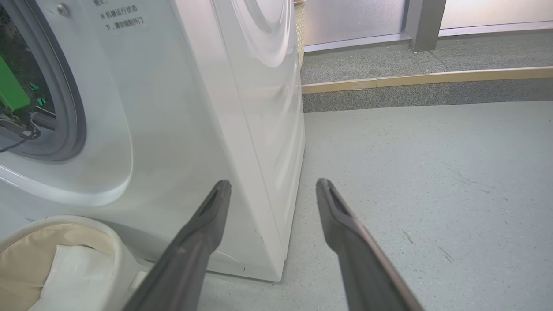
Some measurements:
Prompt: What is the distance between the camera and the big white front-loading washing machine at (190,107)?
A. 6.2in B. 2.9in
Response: A

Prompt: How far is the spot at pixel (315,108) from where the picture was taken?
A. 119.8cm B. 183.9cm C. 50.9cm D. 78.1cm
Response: D

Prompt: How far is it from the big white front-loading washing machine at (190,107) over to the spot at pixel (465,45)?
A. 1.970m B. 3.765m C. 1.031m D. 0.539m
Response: C

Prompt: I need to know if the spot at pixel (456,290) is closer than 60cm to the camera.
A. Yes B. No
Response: A

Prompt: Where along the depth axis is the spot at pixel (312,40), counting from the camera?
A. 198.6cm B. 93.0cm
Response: B

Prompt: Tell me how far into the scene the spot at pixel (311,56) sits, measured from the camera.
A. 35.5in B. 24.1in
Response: A

